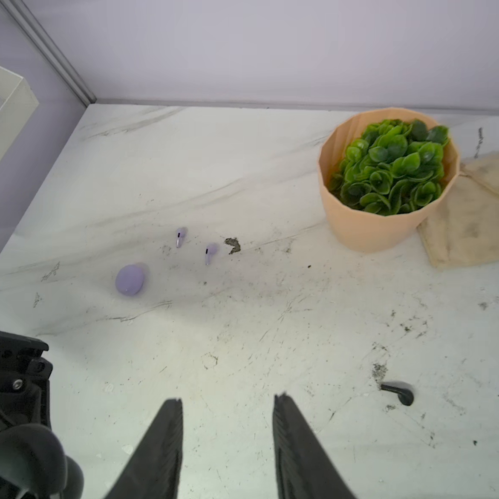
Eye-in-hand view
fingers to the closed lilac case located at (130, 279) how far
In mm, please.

roughly 423 mm

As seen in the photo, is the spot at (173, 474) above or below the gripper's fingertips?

below

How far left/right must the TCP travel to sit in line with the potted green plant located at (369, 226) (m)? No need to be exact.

0.16 m to the right

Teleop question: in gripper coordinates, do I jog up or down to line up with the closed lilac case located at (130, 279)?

down

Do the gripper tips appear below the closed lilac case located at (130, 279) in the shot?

yes

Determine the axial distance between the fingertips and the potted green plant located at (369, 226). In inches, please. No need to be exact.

roughly 9 in

